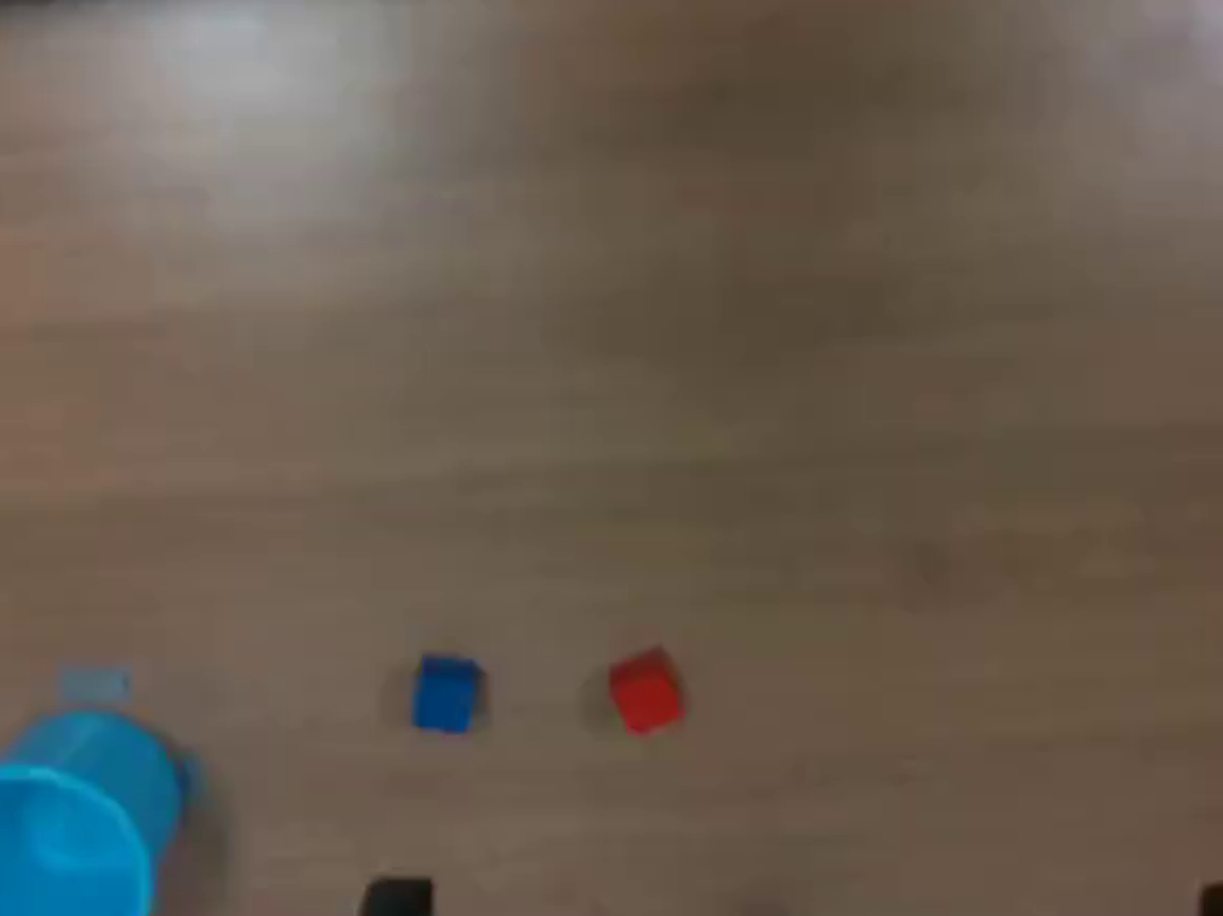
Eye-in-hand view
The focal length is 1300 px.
Q1. Looking at the picture, is the blue bin at (37, 853) down or up from the small red cube at (642, 682)? Just say which.
A) down
B) up
A1. A

Q2. Robot gripper fingers open to 6 cm: is the small red cube at (642, 682) too wide to fit between them?
A) No
B) Yes
A2. A

Q3. Along the horizontal axis of the image, is the small red cube at (642, 682) left or right of the blue bin at (37, 853)?
A) right
B) left
A3. A

